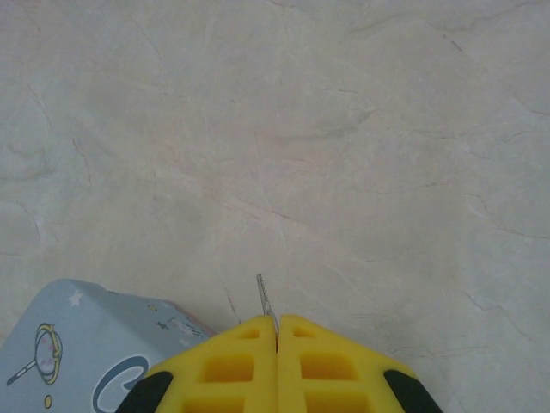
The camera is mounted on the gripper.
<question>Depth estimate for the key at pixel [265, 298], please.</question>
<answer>Roughly 18.3 cm from the viewpoint.</answer>
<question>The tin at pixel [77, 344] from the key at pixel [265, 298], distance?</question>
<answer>approx 9.4 cm</answer>
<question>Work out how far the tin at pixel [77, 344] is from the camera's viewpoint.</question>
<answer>Estimated at 11.3 cm.</answer>
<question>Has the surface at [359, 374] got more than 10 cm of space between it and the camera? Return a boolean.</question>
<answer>False</answer>
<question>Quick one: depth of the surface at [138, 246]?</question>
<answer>Approximately 21.9 cm.</answer>
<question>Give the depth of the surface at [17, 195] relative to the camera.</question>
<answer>It's about 26.8 cm away.</answer>
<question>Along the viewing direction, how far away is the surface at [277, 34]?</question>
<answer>It's roughly 24.9 cm from the lens.</answer>
